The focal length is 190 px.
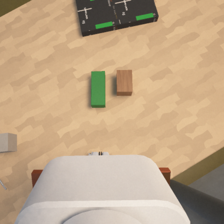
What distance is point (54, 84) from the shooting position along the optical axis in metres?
0.404

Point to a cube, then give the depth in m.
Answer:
(3, 143), 0.341 m

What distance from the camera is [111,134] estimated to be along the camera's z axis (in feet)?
1.243

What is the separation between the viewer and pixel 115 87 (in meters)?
0.401

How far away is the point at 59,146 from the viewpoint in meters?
0.374

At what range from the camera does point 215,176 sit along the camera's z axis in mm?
1123

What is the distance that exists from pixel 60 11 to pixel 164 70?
11.24 inches

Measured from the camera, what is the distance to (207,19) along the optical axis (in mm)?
436

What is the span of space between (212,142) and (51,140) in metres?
0.319

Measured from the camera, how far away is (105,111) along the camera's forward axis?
0.389 meters

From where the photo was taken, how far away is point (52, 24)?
1.435 ft

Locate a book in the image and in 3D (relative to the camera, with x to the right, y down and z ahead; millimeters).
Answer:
(114,14), at (4, -219, 422)

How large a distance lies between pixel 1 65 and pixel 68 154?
0.261m

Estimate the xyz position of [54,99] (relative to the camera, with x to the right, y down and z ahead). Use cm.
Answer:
(-12.5, -2.8, 39.6)

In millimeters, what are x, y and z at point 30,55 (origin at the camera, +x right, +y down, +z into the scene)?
(-190, -132, 420)

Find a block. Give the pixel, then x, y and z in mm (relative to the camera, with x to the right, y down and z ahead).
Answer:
(98,89), at (-28, -46, 377)

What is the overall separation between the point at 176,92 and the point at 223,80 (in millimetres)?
99
